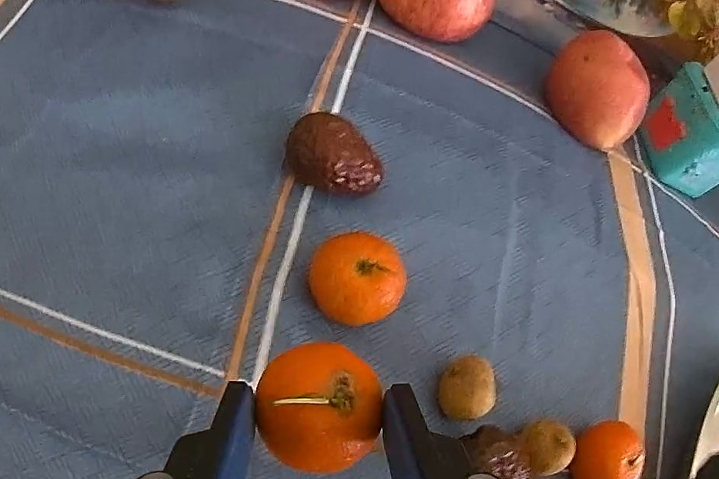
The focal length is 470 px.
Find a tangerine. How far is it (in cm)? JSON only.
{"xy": [315, 396], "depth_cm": 11.3}
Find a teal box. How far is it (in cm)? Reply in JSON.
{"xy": [696, 146], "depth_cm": 25.3}
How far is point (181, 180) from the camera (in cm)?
19.2
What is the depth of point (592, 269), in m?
0.228
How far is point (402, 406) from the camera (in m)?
0.108
